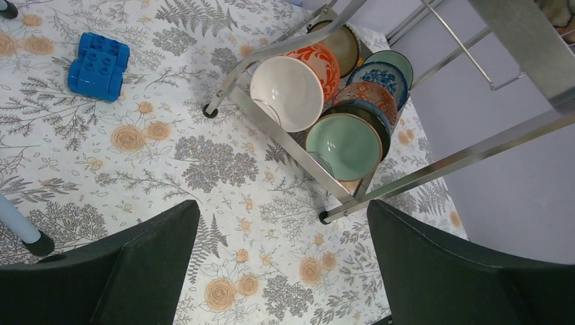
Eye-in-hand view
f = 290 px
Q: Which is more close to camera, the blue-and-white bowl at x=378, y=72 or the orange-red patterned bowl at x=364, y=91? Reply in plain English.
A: Between the blue-and-white bowl at x=378, y=72 and the orange-red patterned bowl at x=364, y=91, the one closer to the camera is the orange-red patterned bowl.
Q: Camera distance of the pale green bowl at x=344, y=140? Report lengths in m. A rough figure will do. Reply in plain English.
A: Along the camera's viewing axis, the pale green bowl at x=344, y=140 is 0.47 m out.
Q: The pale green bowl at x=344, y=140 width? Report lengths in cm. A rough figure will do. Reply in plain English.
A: The pale green bowl at x=344, y=140 measures 12 cm across.
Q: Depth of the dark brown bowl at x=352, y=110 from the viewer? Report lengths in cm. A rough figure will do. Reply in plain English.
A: In this image, the depth of the dark brown bowl at x=352, y=110 is roughly 44 cm.
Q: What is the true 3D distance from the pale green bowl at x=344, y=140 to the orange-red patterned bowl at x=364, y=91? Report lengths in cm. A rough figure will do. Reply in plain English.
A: Measured in 3D, the distance from the pale green bowl at x=344, y=140 to the orange-red patterned bowl at x=364, y=91 is 9 cm.
